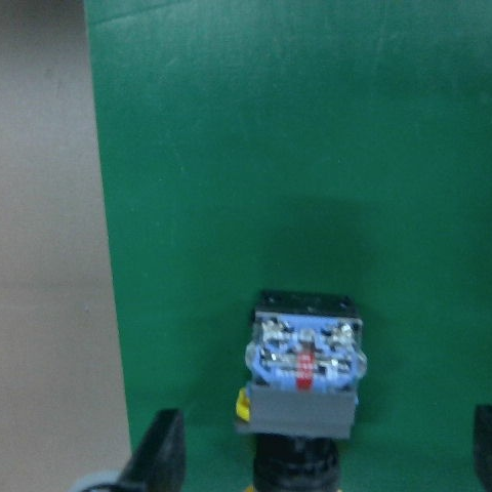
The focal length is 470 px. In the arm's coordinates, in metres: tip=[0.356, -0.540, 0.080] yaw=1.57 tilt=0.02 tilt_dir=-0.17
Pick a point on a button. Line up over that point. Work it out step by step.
Button: at (303, 373)
Where the gripper would land: (327, 420)
Gap right in the image: about -0.008 m
Gap up in the image: about 0.022 m
Image right, in the arm's axes = (cos(yaw), sin(yaw)) = (cos(1.57), sin(1.57)) = (0.001, 1.000)
Image up, in the arm's axes = (-sin(yaw), cos(yaw)) = (-1.000, 0.001)
Move = gap right * image right + gap up * image up = -0.008 * (0.001, 1.000) + 0.022 * (-1.000, 0.001) = (-0.022, -0.008) m
Target = tip + move = (0.356, -0.540) + (-0.022, -0.008) = (0.334, -0.548) m
Length of the move = sqrt((-0.022)^2 + (-0.008)^2) = 0.023 m
Lined up to begin with (within 0.02 m)? 0.023 >= 0.02, so no
